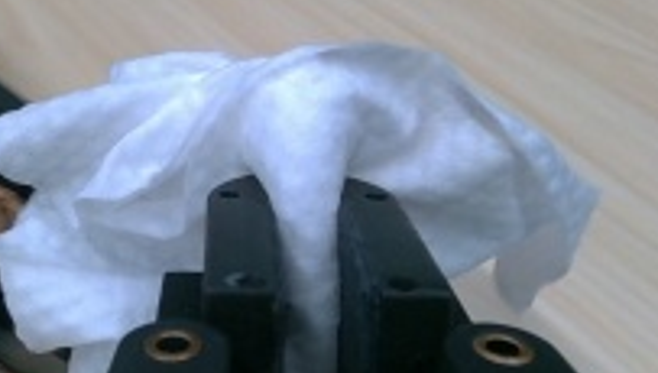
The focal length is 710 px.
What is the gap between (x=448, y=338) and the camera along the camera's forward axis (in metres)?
0.070

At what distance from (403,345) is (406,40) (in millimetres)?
204

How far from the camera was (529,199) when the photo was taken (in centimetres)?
12.9

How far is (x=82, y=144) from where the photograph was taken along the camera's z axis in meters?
0.109

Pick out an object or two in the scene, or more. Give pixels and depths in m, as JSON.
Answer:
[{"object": "crumpled white wipe", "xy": [270, 160], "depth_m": 0.096}]

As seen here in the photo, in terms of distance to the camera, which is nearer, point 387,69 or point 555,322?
point 387,69

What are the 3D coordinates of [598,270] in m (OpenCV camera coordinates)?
(0.073, 0.023, 0.207)

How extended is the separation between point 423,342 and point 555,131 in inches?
7.20

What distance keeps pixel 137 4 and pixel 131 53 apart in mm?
29

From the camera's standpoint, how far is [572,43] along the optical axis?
273 millimetres

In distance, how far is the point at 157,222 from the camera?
0.101m

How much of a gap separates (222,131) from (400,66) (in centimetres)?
2.9

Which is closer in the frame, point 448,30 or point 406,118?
point 406,118

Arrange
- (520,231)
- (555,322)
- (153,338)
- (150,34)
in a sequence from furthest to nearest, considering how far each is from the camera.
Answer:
(150,34) > (555,322) > (520,231) > (153,338)

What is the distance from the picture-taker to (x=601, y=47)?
273mm

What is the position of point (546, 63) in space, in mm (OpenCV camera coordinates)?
(76, -44, 264)

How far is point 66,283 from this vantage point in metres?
0.099

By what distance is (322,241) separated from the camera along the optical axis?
0.092 metres
